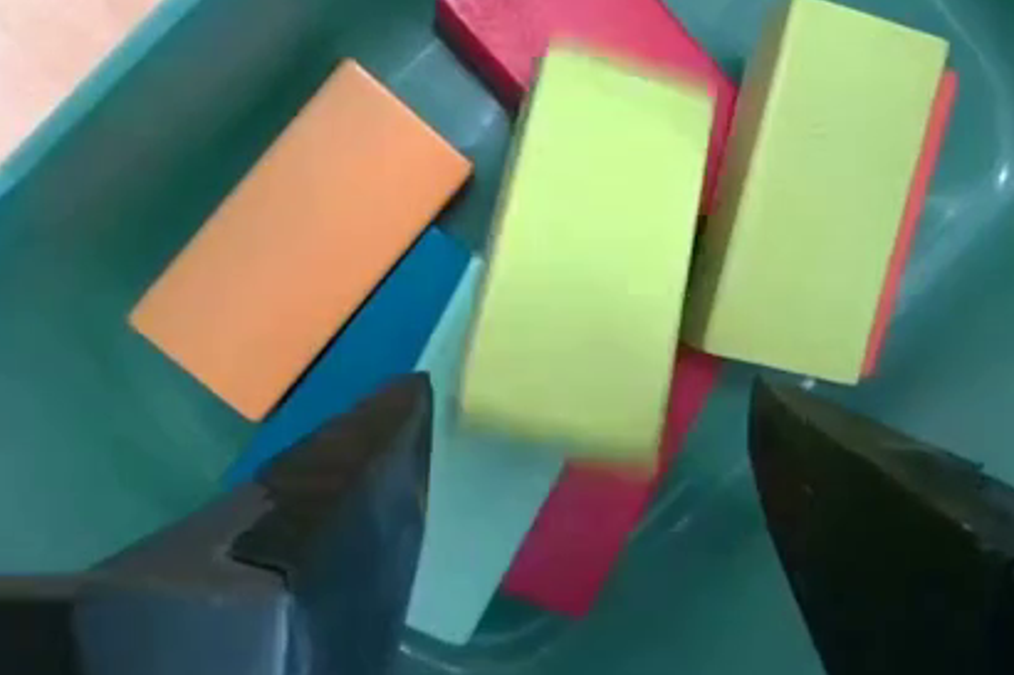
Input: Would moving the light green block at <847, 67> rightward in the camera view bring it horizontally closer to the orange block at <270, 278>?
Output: no
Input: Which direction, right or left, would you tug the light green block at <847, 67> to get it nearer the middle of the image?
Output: left
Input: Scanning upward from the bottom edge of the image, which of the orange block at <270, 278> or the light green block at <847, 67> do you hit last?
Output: the light green block
